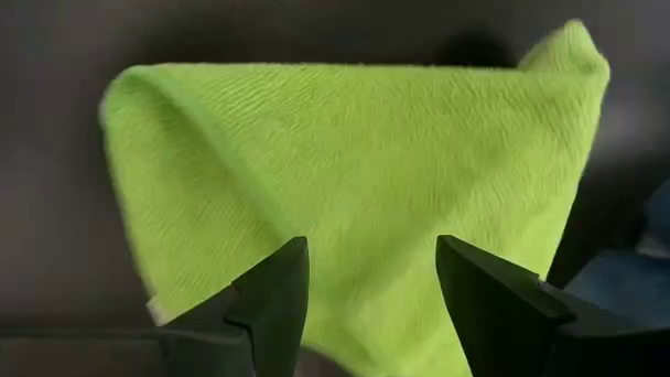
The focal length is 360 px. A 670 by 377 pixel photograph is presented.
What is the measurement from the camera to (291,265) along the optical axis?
0.082 m

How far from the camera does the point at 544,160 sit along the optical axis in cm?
12.6

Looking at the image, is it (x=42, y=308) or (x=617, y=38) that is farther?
(x=617, y=38)

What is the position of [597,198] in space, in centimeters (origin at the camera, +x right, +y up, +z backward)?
(18.5, -0.7, -24.8)

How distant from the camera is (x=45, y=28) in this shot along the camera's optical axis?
11.4 cm

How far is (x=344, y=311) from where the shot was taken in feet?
0.461

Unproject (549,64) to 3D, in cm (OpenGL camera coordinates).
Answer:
(7.6, 4.4, -12.6)

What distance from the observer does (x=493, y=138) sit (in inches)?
4.83

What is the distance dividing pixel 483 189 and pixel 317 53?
8.4 centimetres

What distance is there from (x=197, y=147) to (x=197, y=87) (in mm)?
20

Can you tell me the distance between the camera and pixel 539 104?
0.120 meters

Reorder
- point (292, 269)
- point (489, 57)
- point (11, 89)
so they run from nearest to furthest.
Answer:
point (292, 269)
point (11, 89)
point (489, 57)

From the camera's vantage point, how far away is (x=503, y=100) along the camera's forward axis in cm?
12.0

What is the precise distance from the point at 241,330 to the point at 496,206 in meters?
0.108

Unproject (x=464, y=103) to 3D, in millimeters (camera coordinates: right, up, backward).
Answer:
(44, 29, -120)

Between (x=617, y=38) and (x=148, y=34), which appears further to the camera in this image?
(x=617, y=38)

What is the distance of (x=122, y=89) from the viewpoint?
110mm

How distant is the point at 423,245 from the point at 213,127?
0.087 meters

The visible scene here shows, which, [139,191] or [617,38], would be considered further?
[617,38]

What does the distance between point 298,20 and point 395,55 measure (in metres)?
0.045

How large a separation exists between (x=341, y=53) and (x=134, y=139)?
3.35 inches

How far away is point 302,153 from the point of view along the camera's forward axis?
0.120 metres

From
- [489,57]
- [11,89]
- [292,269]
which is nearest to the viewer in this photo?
[292,269]
